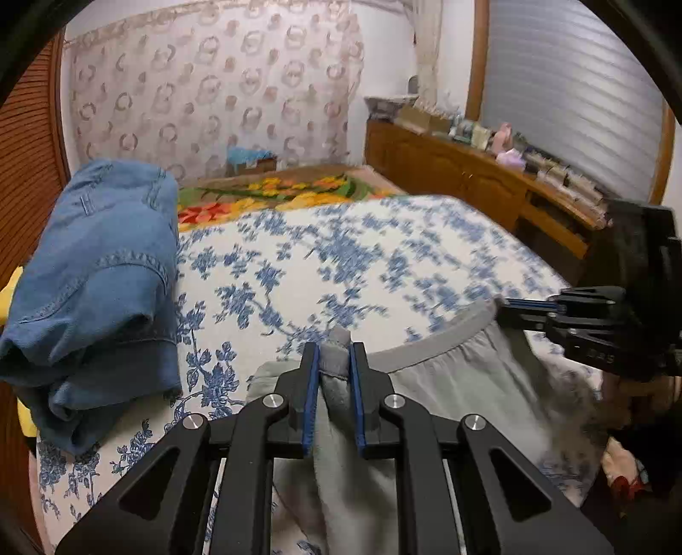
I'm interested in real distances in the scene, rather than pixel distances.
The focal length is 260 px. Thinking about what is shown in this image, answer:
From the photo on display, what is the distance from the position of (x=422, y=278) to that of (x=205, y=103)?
187.8 centimetres

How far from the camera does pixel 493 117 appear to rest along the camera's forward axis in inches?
49.85

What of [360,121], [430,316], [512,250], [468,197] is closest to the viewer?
[430,316]

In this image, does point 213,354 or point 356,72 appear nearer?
point 213,354

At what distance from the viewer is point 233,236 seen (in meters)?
0.294

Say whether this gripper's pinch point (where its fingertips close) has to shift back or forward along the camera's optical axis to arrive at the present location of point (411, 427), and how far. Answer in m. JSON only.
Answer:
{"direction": "back", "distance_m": 0.068}

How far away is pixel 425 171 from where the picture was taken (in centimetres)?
153.2

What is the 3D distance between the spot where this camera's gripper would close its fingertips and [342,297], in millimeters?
105

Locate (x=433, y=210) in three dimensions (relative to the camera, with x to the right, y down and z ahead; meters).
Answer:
(0.159, -0.124, 0.392)

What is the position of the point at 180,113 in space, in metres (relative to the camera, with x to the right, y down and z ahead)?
(-1.034, -1.163, 1.261)

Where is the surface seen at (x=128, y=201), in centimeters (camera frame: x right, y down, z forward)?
(-16.2, -6.7, 15.3)

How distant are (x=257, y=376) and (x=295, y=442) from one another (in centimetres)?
9.3

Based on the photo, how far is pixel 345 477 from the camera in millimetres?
107

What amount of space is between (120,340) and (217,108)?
1880mm

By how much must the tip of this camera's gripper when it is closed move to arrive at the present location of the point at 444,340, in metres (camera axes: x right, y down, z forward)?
(0.075, 0.002, 0.036)

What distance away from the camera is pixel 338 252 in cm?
28.0

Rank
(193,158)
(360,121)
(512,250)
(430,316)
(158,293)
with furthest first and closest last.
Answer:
(360,121) → (193,158) → (512,250) → (430,316) → (158,293)

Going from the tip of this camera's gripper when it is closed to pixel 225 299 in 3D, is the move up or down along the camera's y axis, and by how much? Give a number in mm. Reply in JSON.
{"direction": "up", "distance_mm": 24}

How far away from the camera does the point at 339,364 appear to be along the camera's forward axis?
11.7 centimetres

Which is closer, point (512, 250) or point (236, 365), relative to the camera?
point (236, 365)

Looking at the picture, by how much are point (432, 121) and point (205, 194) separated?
1.441 meters

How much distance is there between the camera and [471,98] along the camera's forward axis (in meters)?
1.309

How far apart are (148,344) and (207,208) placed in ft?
3.095

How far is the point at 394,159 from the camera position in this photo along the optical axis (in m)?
1.762

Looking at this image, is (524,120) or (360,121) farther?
(360,121)

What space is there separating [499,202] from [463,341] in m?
1.299

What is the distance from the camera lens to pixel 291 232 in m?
0.308
